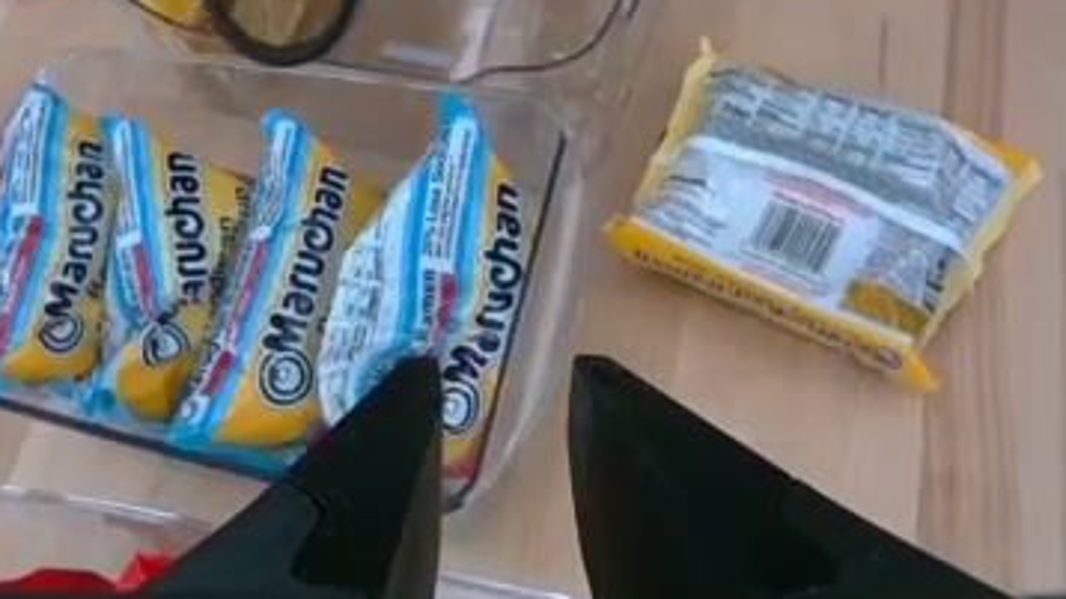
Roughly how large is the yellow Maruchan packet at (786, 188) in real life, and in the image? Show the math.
Actual size ≈ 13.1 cm
Edge pixels: (666, 135), (979, 274)
Apparent size = √((979 − 666)² + (274 − 135)²) = 342 px
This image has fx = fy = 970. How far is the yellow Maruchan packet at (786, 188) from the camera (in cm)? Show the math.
Distance = focal length × actual size / apparent size = 970 × 13.1 / 342 = 37.2 cm
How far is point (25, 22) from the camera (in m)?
0.586
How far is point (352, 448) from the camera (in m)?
0.080
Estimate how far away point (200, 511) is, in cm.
41.7
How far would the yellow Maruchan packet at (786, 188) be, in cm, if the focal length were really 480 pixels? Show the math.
Distance = focal length × actual size / apparent size = 480 × 13.1 / 342 = 18.4 cm
